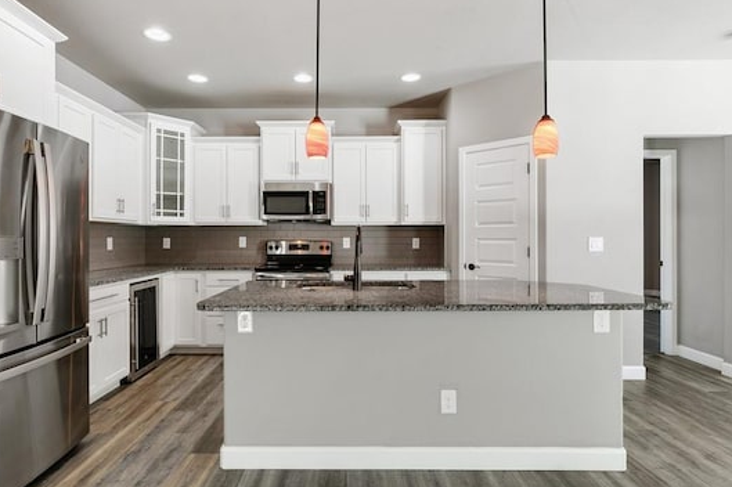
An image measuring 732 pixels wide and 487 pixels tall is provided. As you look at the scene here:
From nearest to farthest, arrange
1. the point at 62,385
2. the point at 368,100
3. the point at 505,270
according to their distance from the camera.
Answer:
the point at 62,385 < the point at 505,270 < the point at 368,100

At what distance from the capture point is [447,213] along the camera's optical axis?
4.80m

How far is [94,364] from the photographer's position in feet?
10.3

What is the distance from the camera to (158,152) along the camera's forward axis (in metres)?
4.42

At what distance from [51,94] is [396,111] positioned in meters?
3.63

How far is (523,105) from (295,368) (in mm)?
3075

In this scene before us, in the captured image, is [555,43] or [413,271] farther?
[413,271]

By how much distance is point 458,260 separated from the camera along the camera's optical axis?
450 centimetres

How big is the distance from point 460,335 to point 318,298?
81 cm

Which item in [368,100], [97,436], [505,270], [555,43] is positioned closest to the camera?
[97,436]

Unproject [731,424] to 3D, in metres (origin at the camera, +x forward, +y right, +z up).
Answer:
(3.05, 2.47, -1.22)

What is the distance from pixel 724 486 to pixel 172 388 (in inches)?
145

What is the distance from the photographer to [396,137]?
485 centimetres

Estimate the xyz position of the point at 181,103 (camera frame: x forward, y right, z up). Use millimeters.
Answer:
(4953, -2193, 1674)

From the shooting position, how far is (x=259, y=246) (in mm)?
5180

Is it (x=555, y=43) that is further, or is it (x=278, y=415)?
(x=555, y=43)

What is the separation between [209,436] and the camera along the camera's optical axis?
2710 mm

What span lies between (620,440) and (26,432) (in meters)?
3.06

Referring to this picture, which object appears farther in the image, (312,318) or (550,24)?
(550,24)

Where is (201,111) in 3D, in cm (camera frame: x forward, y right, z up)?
(519, -205, 165)

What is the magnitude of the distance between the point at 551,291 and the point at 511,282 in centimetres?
41

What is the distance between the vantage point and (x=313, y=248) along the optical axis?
200 inches

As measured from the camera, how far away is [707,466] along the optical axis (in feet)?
8.12
